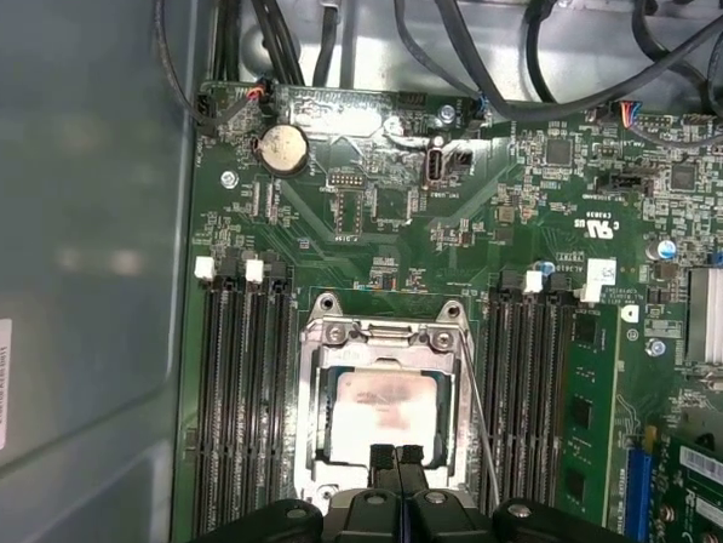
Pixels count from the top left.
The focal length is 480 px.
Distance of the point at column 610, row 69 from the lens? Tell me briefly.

23.0 cm from the camera.

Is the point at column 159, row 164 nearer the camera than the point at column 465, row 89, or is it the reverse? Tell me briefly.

The point at column 159, row 164.

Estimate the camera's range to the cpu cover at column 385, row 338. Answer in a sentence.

The cpu cover at column 385, row 338 sits about 20.7 cm away.

